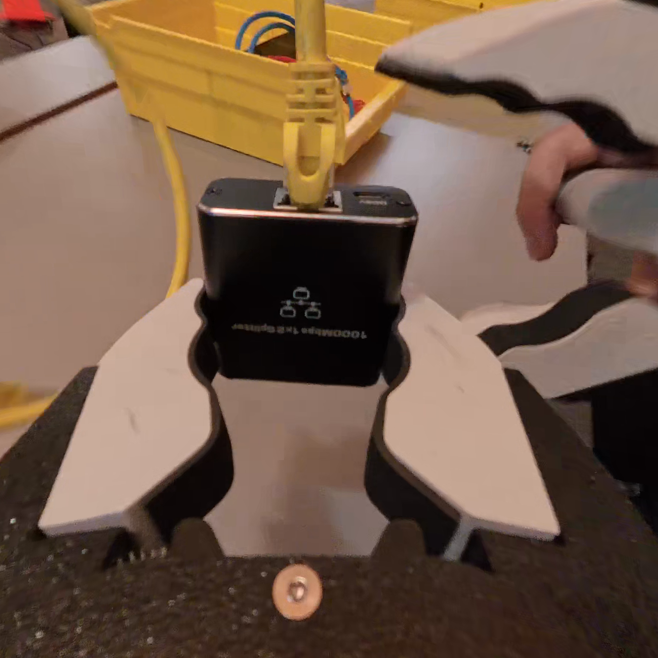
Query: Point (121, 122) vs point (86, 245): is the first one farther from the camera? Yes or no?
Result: yes
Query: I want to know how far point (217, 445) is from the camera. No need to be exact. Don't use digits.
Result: seven centimetres
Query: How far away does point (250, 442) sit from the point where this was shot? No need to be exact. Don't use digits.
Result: twenty-three centimetres
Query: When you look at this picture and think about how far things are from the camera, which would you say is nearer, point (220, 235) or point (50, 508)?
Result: point (50, 508)
